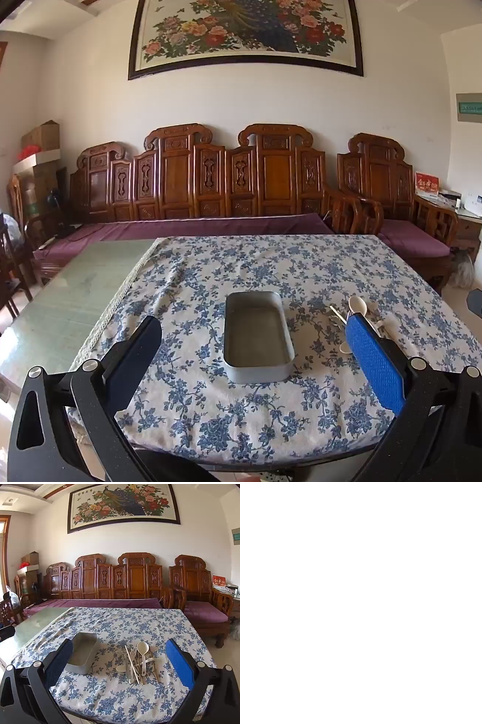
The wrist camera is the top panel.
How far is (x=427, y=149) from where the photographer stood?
138.6 cm

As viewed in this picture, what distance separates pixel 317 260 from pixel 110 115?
73.04 inches

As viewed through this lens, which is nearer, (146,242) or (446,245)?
(146,242)

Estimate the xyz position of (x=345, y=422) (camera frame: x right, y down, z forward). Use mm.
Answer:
(164, 290, 249)

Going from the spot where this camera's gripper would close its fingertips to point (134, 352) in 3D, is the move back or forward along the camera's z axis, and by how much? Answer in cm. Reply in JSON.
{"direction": "back", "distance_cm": 4.5}

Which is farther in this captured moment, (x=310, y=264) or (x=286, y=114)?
(x=286, y=114)

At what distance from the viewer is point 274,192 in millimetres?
1539

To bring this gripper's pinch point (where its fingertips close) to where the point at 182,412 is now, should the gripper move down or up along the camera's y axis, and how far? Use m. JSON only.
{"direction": "down", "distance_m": 0.238}

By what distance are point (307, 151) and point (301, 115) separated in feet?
0.93

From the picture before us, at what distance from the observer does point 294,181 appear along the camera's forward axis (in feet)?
4.97

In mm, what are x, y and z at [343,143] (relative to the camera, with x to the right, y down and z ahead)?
(758, -738, 1476)

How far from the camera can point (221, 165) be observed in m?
1.52

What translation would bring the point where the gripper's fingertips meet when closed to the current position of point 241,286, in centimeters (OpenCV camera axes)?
(-0.8, 8.6, 49.7)

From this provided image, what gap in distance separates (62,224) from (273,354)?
1903 millimetres

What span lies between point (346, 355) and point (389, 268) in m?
0.44

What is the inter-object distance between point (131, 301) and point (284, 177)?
127.9 centimetres

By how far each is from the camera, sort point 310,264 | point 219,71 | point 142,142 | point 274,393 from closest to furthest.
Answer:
point 274,393 → point 310,264 → point 219,71 → point 142,142

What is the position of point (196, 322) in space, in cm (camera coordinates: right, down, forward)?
(-10.6, 18.8, 49.7)

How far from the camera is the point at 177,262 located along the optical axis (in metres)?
0.76

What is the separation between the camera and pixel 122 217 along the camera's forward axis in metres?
1.61

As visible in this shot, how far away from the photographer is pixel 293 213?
61.36 inches

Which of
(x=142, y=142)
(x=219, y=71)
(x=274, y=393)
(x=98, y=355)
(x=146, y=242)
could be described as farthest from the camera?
(x=142, y=142)

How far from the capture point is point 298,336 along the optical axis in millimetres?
445

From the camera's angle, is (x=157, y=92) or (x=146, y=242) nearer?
(x=146, y=242)

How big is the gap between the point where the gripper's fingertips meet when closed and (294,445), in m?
0.29

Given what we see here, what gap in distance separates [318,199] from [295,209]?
17.9cm

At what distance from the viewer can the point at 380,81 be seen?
1230 mm
